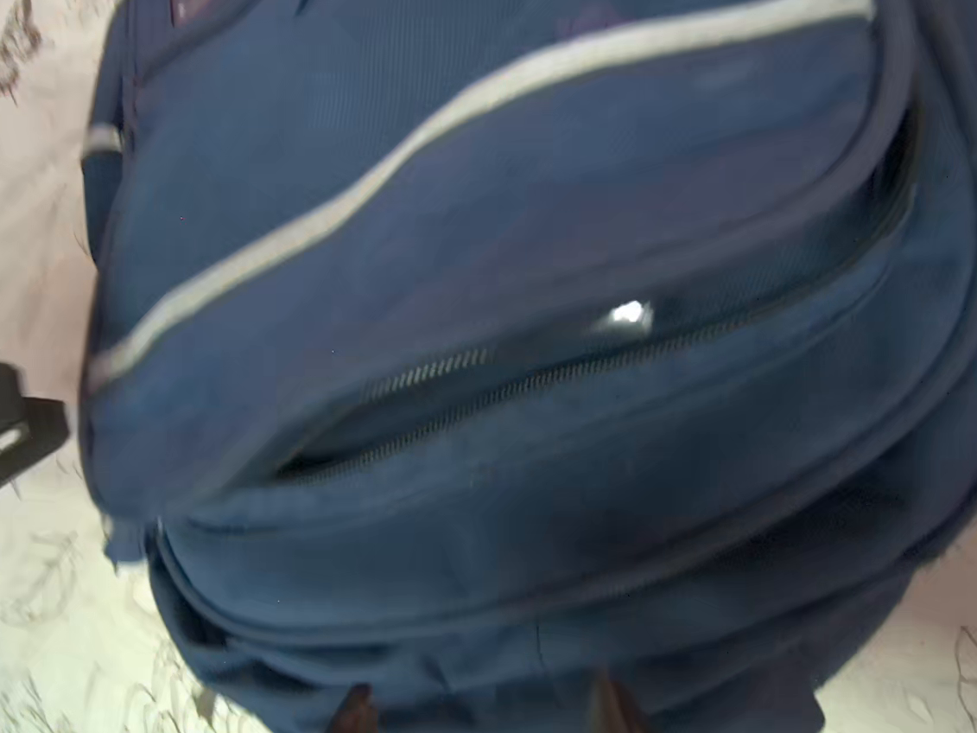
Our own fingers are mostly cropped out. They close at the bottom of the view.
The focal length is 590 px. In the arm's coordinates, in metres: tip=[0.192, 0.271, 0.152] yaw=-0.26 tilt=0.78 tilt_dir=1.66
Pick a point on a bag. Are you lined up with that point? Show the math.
Bag: pixel (580, 226)
Going straight down, the gripper lands at: (538, 665)
Error right in the picture ≈ 0.020 m
Error up in the picture ≈ 0.086 m
Picture right, in the arm's axes = (cos(yaw), sin(yaw)) = (cos(-0.26), sin(-0.26)) = (0.966, -0.257)
Picture up, in the arm's axes = (-sin(yaw), cos(yaw)) = (0.257, 0.966)
Move = error right × picture right + error up × picture up = 0.020 × (0.966, -0.257) + 0.086 × (0.257, 0.966) = (0.041, 0.078) m
New position = tip + move = (0.192, 0.271) + (0.041, 0.078) = (0.233, 0.349) m
Length of the move = √(0.041² + 0.078²) = 0.088 m
Lined up (within 0.02 m)? 0.088 ≥ 0.02, so no
